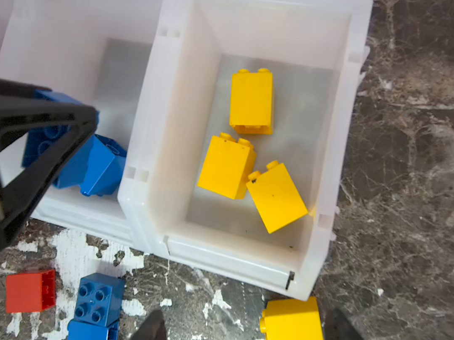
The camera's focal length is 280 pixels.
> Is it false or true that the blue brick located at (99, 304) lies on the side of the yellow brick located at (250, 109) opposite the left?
false
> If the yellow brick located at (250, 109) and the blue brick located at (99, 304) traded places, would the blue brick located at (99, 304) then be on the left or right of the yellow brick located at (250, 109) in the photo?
right
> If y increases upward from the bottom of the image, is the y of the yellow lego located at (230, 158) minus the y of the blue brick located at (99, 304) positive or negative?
positive
